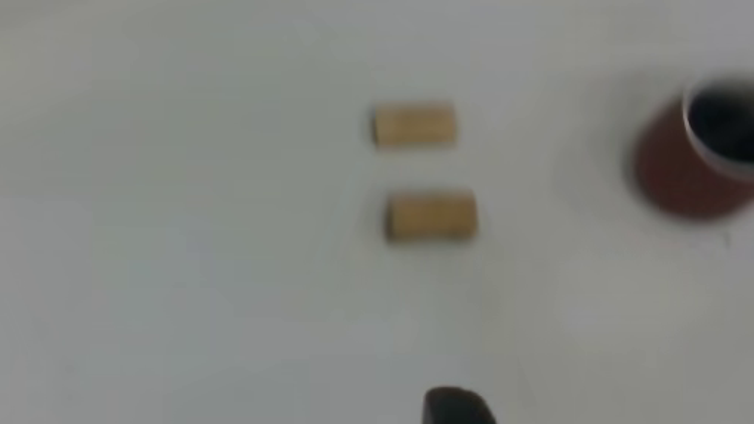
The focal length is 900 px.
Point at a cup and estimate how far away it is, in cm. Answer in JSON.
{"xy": [697, 148], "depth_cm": 58.7}
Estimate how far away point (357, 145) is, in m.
0.679
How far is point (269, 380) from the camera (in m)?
0.615
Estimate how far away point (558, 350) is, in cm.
62.2
